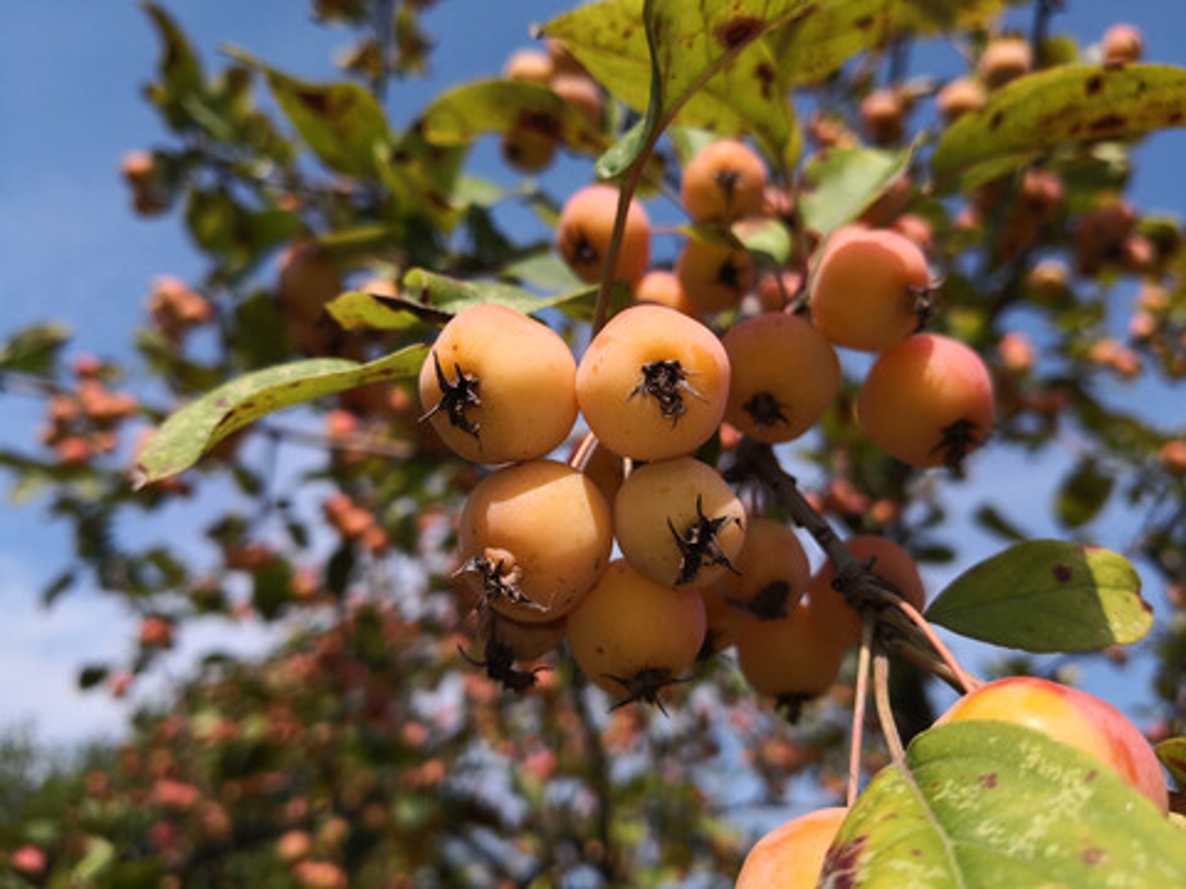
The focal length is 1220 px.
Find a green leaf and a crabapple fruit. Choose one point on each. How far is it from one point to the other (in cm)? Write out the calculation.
Green leaf: pixel (260, 403), depth ≈ 17.5 cm
Crabapple fruit: pixel (500, 386), depth ≈ 15.9 cm
Offset in the image plane ≈ 3.6 cm
Depth offset = 17.5 - 15.9 = 1.6 cm
Straight-line distance = √(offset in the image plane² + depth offset²) = √(3.6² + 1.6²) = 3.9 cm
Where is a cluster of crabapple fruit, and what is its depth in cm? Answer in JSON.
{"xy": [668, 425], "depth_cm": 16.1}
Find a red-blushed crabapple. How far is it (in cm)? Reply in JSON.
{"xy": [1071, 727], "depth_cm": 13.6}
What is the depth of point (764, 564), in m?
0.19
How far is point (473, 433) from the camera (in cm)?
16.2
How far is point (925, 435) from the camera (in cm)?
19.9
